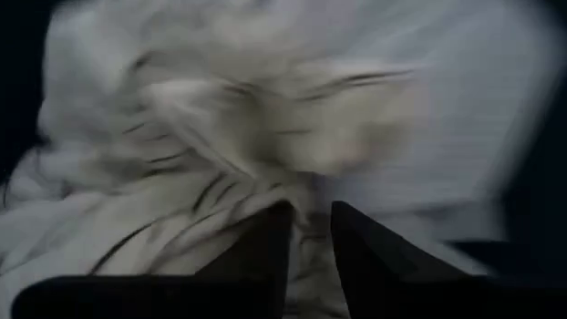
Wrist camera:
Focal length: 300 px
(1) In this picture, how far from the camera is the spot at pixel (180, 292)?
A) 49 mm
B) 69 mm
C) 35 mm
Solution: C)
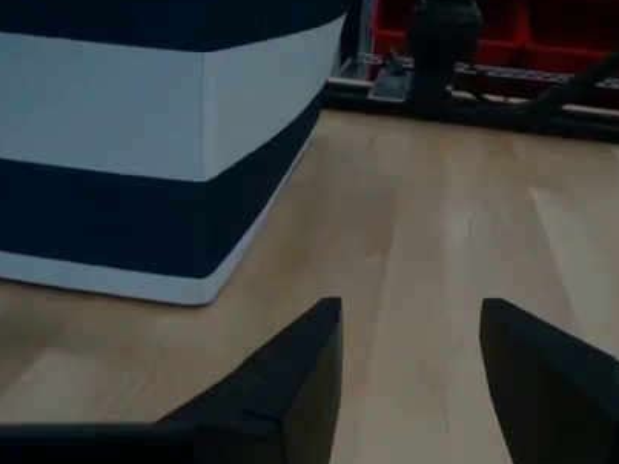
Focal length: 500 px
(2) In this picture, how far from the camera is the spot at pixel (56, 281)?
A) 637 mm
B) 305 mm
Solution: B)
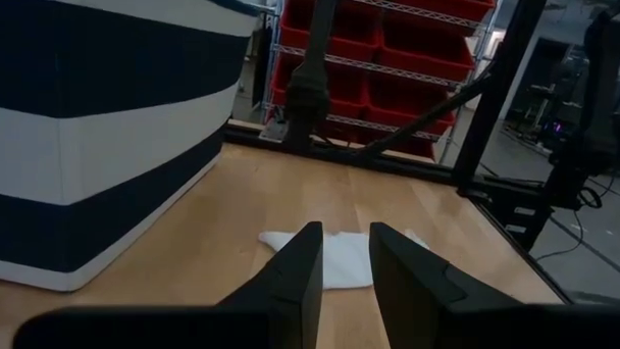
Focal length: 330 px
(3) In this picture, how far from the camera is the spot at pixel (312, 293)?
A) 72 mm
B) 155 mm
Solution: A)
